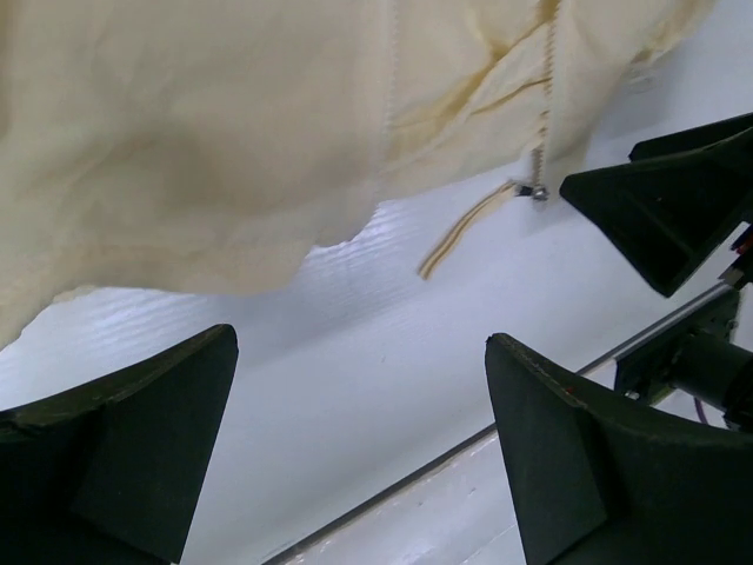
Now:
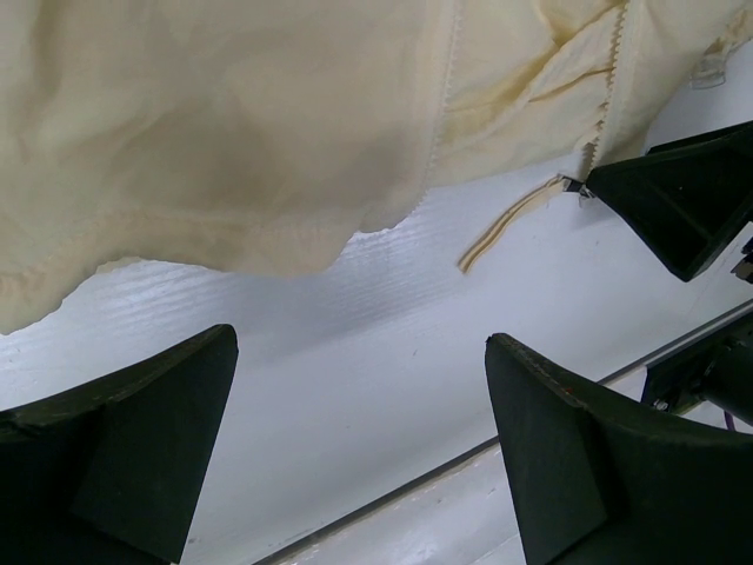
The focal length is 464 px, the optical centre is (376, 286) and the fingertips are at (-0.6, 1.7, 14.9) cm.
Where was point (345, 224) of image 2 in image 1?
[301, 241]
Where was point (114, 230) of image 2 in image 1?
[70, 261]
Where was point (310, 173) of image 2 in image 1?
[263, 195]
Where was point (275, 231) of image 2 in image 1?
[233, 251]
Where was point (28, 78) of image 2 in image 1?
out of view
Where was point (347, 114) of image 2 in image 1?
[295, 137]
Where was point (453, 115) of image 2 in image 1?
[399, 131]
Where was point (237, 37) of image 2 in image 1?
[182, 72]
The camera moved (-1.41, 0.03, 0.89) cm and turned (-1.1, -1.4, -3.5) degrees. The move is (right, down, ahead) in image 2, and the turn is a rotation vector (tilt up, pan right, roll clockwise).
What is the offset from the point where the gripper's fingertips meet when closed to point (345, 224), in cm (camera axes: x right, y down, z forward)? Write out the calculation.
In image 1: (301, 241)
Lens distortion: small
Corrected for the turn = (301, 241) rotated by (1.1, 1.4, 3.5) degrees = (316, 228)
Disparity in x = 316 - 345 = -29 px
Pixels from centre = 316 - 376 = -60 px
Depth = (focal length * move right - pixels from centre * move ahead) / disparity = (464 * (-1.41) - (-60) * 0.89) / (-29) = (-654.24 - (-53.4)) / (-29) = -600.84 / (-29) = 20.7 cm
Right of the camera = (x - centre x) * depth / focal length = (345 - 376) * 20.7 / 464 = -1.4 cm
Down from the camera = (y - centre y) * depth / focal length = (224 - 286) * 20.7 / 464 = -2.8 cm
Offset = (right, down, depth) - fingertips = (-1.4, -2.8, 20.7) - (-0.6, 1.7, 14.9) = (-0.8, -4.5, 5.8) cm
Between the fingers? no
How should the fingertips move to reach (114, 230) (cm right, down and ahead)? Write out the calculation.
In image 1: (70, 261)
Lens distortion: small, but the parallax is too slight for a reliable depth
Depth by eye ~ 16.8 cm
Right of the camera = (x - centre x) * depth / focal length = (114 - 376) * 16.8 / 464 = -9.5 cm
Down from the camera = (y - centre y) * depth / focal length = (230 - 286) * 16.8 / 464 = -2.0 cm
Offset = (right, down, depth) - fingertips = (-9.5, -2.0, 16.8) - (-0.6, 1.7, 14.9) = (-8.9, -3.7, 1.9) cm
Between the fingers? no
